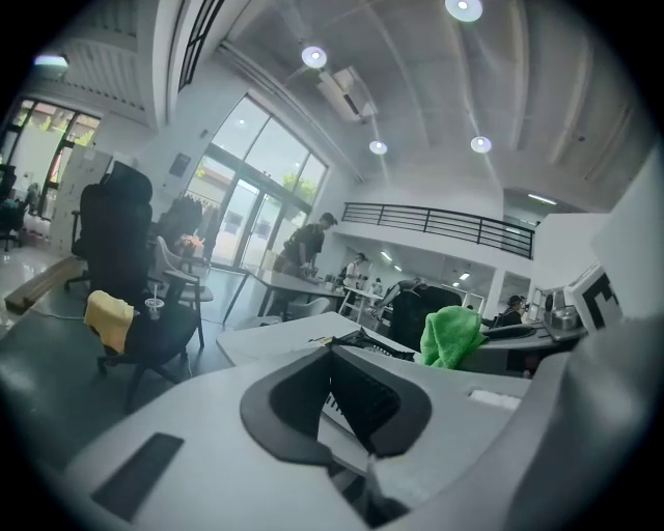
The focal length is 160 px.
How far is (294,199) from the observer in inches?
168.42

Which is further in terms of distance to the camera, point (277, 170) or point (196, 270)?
point (277, 170)

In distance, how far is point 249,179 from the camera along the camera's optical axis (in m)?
3.25

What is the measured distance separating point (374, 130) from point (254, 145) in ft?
11.24

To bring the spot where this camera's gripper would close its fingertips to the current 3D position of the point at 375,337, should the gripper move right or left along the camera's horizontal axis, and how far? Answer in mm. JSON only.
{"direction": "right", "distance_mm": 214}

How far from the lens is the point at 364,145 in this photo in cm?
442.9

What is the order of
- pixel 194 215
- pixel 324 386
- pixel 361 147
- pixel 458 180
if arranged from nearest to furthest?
pixel 324 386, pixel 194 215, pixel 458 180, pixel 361 147

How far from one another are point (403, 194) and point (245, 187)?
14.632ft

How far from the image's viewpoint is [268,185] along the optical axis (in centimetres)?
362.4

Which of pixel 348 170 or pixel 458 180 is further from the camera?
pixel 348 170

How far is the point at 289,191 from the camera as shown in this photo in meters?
4.13

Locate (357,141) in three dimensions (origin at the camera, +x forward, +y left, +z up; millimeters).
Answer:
(4330, -902, 4156)

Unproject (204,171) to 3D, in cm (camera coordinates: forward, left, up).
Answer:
(245.4, 261.6, 200.0)

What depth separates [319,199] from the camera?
184.53 inches

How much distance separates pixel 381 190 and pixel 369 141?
1.67 meters

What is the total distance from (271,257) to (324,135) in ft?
12.43

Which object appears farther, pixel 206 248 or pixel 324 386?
pixel 206 248

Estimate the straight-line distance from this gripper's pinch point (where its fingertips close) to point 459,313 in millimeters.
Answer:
124

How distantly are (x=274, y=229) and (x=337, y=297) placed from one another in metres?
3.13

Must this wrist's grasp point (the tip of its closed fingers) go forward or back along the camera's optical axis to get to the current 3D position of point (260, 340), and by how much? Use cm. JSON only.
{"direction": "forward", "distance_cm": 28.0}

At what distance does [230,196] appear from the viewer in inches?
120.14

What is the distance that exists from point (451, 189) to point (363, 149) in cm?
314.4

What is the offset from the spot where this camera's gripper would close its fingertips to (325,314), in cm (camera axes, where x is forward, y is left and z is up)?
(71.6, 3.4, -20.6)

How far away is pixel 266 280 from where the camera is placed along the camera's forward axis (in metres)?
1.25

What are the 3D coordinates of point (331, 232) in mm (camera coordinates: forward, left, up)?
(5453, -48, 1209)

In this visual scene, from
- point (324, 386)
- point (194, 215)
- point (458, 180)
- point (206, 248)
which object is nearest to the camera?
point (324, 386)

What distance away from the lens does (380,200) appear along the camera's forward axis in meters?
4.80
